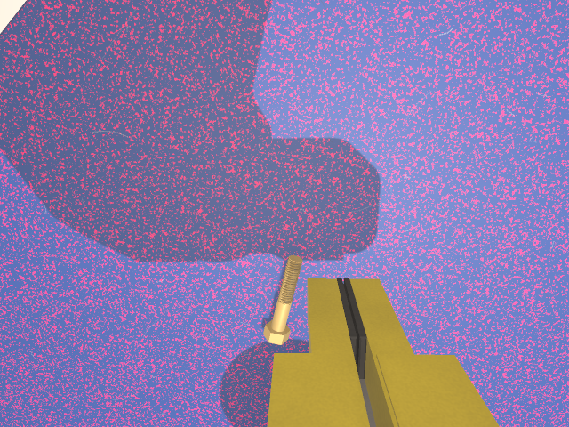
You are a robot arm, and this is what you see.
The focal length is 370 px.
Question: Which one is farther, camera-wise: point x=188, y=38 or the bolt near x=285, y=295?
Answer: The more distant is the bolt near x=285, y=295.

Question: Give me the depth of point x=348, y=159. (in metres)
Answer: Its depth is about 0.182 metres.

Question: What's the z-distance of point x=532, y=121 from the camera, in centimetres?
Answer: The depth is 17.4 centimetres.

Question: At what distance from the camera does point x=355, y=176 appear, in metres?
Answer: Around 0.185 metres.

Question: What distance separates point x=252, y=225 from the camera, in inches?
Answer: About 7.7 inches from the camera.

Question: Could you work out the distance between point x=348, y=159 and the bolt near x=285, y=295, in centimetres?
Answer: Roughly 7.8 centimetres in a straight line.

